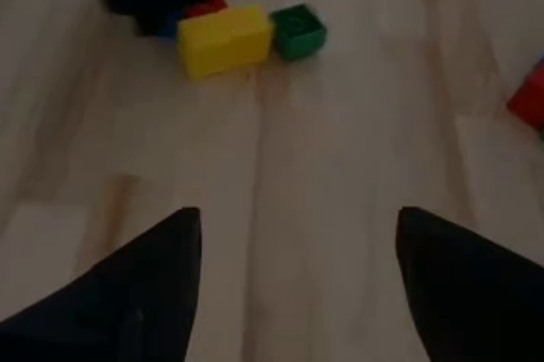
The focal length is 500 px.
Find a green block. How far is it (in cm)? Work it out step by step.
Position in the image: (301, 29)
Edges: (292, 6), (306, 56)
Size in pixels = sqrt((306 - 292)^2 + (56 - 6)^2) = 52 px
Real size: about 4.0 cm
Depth = focal length * real size / size in pixels = 500 * 4.0 / 52 = 38.5 cm
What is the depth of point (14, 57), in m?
0.346
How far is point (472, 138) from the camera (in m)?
0.345
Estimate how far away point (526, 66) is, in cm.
39.5
